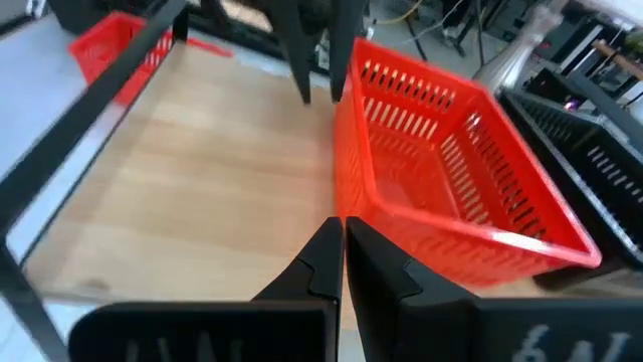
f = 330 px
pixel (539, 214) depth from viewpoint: 17.3 centimetres.
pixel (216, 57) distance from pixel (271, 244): 16.7 centimetres.
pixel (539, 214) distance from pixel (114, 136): 22.3 centimetres.
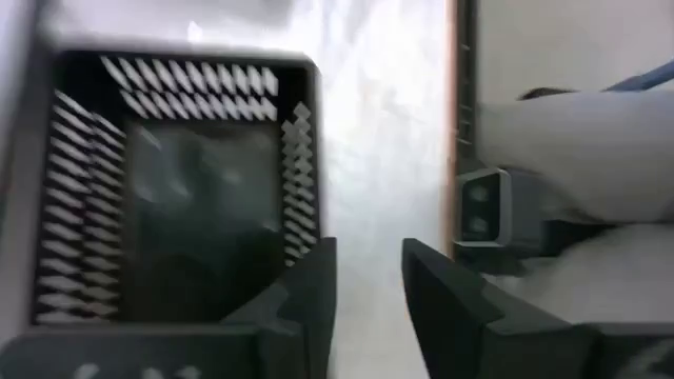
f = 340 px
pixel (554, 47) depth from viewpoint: 112.7 centimetres.
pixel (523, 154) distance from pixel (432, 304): 50.9 centimetres.
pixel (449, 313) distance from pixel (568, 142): 52.1 centimetres.
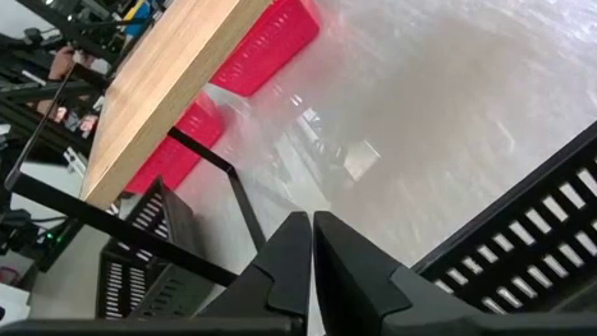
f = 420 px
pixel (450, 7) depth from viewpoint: 32.7 centimetres.
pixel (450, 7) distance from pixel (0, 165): 97.7 centimetres.
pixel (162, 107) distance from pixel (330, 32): 30.6 centimetres.
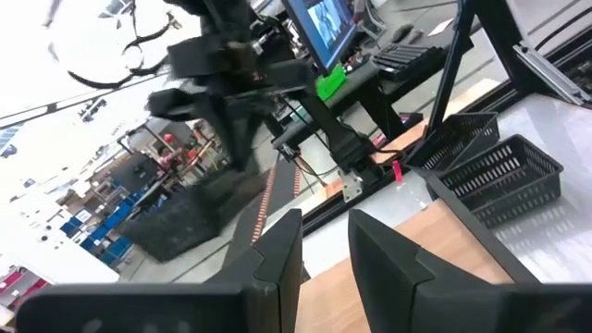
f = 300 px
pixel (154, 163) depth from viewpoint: 401.9 centimetres.
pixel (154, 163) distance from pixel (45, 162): 159.5 centimetres.
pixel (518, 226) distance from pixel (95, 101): 513.5 centimetres.
